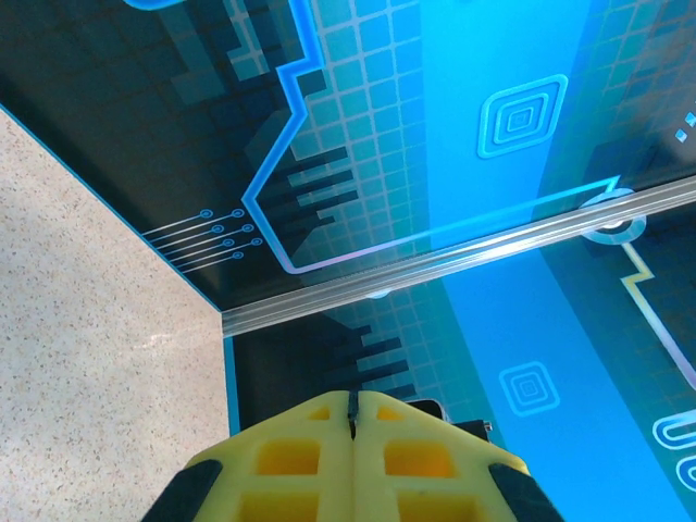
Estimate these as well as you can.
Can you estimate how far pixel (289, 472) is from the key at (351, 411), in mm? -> approx. 15 millimeters
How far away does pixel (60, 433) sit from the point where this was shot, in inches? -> approx. 13.5 inches
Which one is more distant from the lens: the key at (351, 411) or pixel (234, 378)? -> pixel (234, 378)
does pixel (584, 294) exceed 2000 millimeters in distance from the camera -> no
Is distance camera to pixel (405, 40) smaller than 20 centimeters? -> no
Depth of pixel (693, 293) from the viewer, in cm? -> approx. 71.0 centimeters
